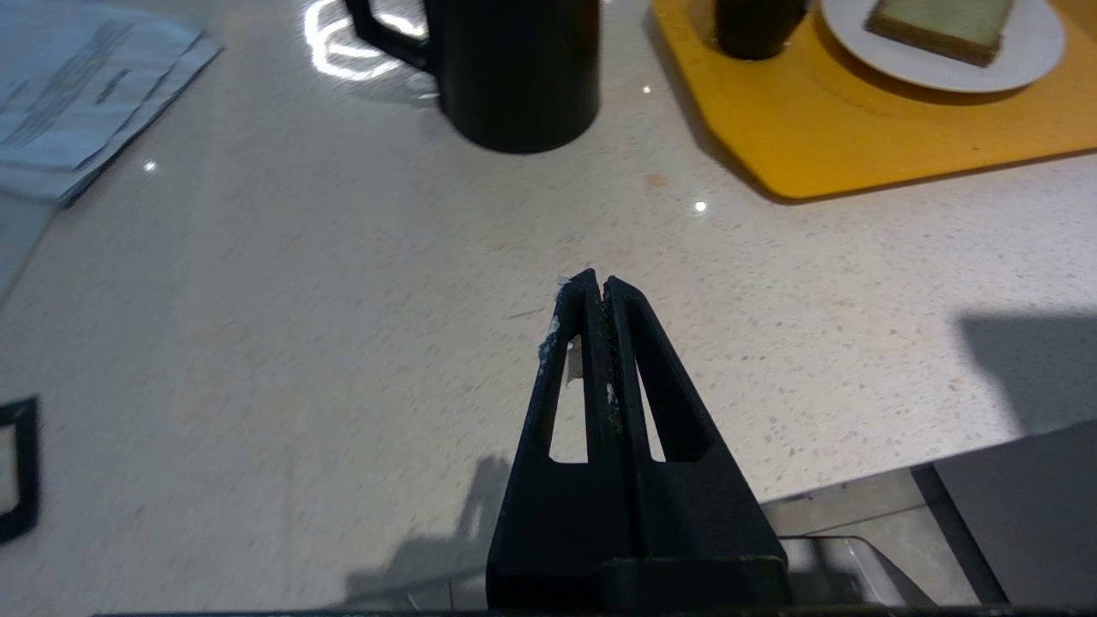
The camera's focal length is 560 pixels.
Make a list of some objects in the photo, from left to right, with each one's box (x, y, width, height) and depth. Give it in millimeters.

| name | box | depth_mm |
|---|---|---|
| white paper | [0, 0, 201, 170] | 492 |
| white paper | [0, 38, 221, 169] | 419 |
| black mug | [345, 0, 255, 153] | 388 |
| yellow tray | [653, 0, 444, 199] | 465 |
| white plate | [821, 0, 244, 93] | 489 |

